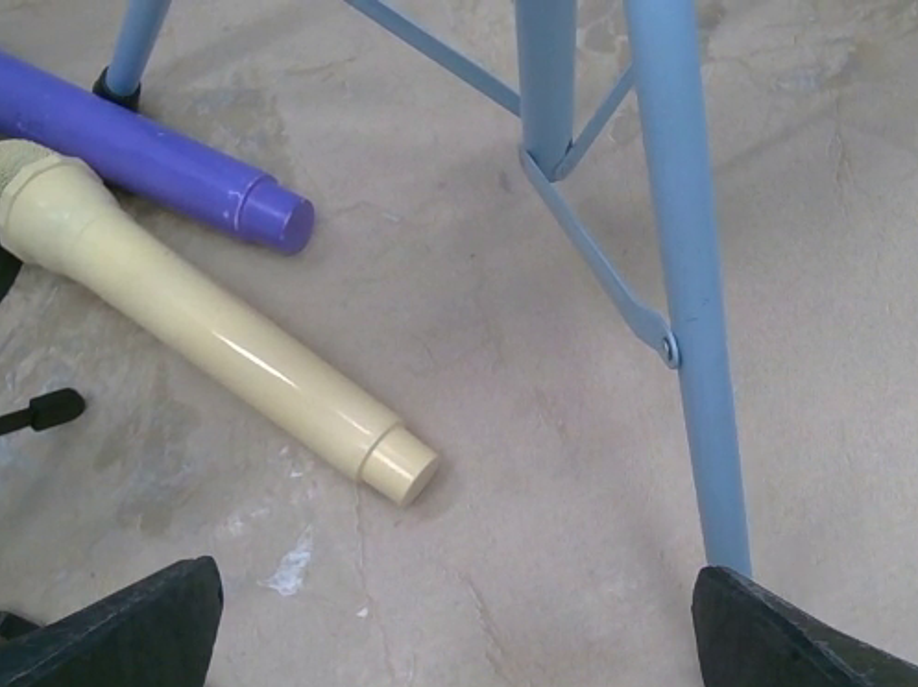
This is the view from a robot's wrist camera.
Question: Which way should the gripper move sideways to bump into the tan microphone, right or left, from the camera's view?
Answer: left

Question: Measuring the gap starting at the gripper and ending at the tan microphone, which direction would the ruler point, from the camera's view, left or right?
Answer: left

